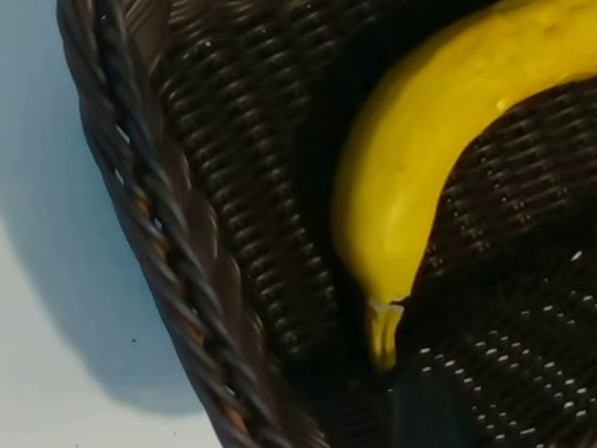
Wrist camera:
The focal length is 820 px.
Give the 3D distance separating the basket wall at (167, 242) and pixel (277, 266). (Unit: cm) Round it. 4cm
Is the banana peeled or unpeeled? The banana is unpeeled.
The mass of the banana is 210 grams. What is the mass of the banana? The banana has a mass of 210 grams.
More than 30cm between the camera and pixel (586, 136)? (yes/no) no
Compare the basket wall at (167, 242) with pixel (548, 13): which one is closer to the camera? the basket wall at (167, 242)
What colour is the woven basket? Dark brown
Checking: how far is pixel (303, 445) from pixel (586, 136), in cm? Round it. 8cm
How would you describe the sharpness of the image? The image is somewhat soft and lacks fine detail.
